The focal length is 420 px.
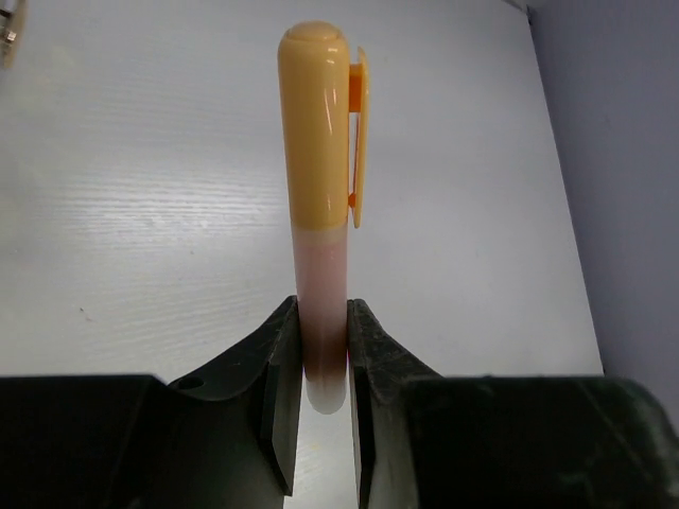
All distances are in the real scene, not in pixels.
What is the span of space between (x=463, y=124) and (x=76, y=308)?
0.485 metres

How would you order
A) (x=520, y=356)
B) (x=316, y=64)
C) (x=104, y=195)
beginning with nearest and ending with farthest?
1. (x=316, y=64)
2. (x=104, y=195)
3. (x=520, y=356)

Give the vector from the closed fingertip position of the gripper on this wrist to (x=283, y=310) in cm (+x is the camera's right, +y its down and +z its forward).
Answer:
(-1.2, -0.1, -2.6)

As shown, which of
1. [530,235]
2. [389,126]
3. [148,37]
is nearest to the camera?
[148,37]

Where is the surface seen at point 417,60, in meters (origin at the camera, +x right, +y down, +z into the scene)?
(0.092, -0.245, 0.507)

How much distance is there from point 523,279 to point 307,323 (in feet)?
1.752

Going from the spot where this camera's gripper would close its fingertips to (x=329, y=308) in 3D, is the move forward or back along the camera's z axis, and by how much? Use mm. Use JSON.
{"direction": "back", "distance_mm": 36}

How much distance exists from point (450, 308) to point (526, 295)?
0.574 ft

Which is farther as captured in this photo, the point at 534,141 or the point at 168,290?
the point at 534,141

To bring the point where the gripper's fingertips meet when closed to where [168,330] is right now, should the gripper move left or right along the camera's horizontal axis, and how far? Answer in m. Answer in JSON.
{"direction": "left", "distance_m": 0.111}

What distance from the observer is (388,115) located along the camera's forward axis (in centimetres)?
45.7

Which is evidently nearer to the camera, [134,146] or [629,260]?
[134,146]

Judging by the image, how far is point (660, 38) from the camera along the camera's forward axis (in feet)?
2.165

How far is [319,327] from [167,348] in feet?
0.649

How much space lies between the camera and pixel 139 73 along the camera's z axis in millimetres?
293

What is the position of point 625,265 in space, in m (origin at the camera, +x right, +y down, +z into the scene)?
(0.495, 0.009, 0.719)

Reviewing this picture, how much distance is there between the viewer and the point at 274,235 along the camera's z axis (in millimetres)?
341

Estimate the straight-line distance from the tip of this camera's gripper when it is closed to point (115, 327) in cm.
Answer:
17.7

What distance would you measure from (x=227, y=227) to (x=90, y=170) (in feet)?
0.316

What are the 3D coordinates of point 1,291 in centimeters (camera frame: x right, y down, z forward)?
(-18.8, 1.7, 22.7)

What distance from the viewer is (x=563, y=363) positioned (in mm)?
616

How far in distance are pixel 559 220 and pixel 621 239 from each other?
136 mm

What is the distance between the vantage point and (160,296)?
0.914 ft

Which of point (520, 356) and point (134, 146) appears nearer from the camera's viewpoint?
point (134, 146)

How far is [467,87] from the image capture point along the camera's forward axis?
0.571 metres

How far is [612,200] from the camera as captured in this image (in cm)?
72.7

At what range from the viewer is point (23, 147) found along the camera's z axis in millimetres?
244
